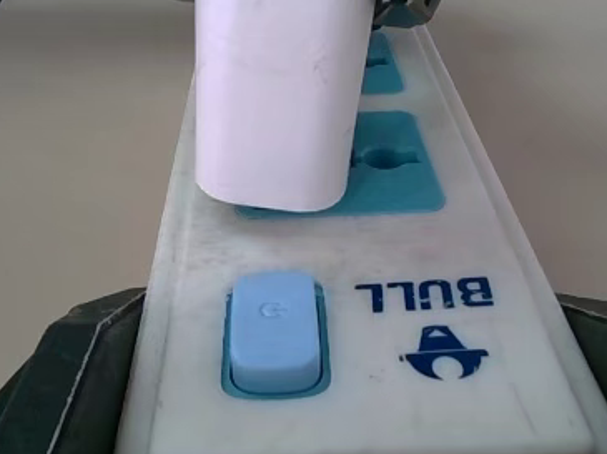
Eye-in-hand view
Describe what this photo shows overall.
A white power strip with teal socket areas and a blue switch runs away from the camera over a plain greyish-beige surface. A smooth white block that looks like a charger sits over one of its sockets. Dark gripper fingers show at the lower left and right edges.
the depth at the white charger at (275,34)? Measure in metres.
roughly 0.080 metres
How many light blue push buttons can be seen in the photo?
There is one light blue push button.
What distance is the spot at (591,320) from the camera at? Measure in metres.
roughly 0.080 metres
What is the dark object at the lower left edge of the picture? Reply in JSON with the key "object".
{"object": "gripper finger"}
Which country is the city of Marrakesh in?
Marrakesh is in Morocco.
